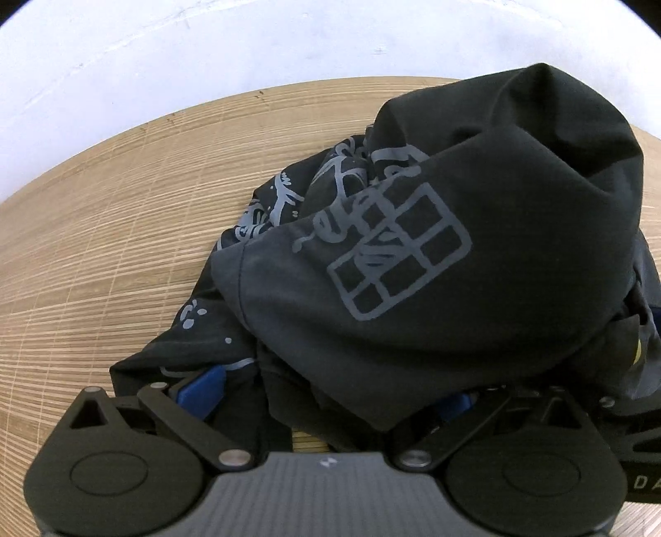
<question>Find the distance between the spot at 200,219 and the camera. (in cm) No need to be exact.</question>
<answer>22 cm</answer>
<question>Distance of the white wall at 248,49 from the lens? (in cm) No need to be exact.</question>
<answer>32 cm</answer>
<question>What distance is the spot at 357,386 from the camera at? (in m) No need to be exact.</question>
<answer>0.10 m</answer>
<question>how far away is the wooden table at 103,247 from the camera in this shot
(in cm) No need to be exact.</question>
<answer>22 cm</answer>
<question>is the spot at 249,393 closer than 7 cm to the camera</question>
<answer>No</answer>
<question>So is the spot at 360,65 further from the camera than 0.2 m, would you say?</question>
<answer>Yes</answer>
